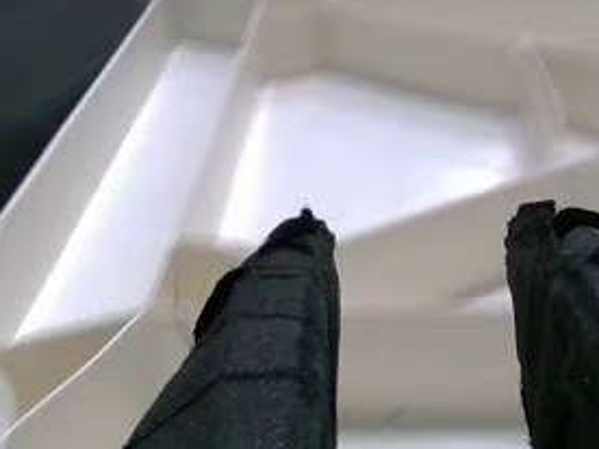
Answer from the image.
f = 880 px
Tell me how far into the scene the spot at (237,408) sits, measured from the camera. Answer in centimeters. Return JSON. Answer: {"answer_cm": 6.9}
What's farther from the viewpoint: the spot at (452,120) or the spot at (528,350)? Return JSON. Answer: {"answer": "spot at (452,120)"}
So how far is the spot at (380,74) from the spot at (452,120)? Answer in centimeters. Return JSON. Answer: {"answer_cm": 4.7}
Please report the distance between the lens and the spot at (380,74). Answer in centimeters. Return JSON. Answer: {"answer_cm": 34.9}
What is the depth value of the spot at (215,341)? Answer in centimeters. Return JSON. Answer: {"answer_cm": 7.7}
Now find how far the spot at (528,350) is from the spot at (237,408). Answer in centimeters. Return JSON. Answer: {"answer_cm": 3.7}
